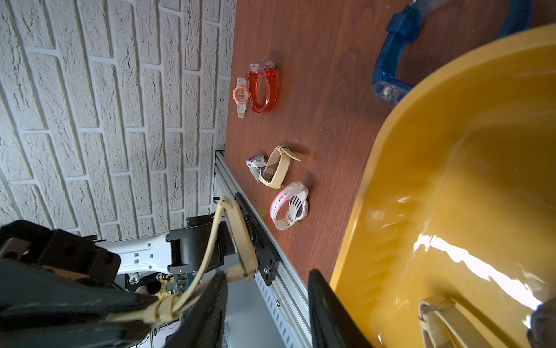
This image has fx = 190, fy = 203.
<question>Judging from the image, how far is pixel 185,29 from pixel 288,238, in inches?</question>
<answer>19.6</answer>
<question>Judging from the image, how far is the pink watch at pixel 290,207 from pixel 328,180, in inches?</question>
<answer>2.8</answer>
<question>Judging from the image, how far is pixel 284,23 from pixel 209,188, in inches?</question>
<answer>20.5</answer>
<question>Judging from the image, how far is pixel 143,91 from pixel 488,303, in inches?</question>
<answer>24.2</answer>
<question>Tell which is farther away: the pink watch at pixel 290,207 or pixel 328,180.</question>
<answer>pink watch at pixel 290,207</answer>
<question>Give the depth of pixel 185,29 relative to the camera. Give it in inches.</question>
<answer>18.3</answer>
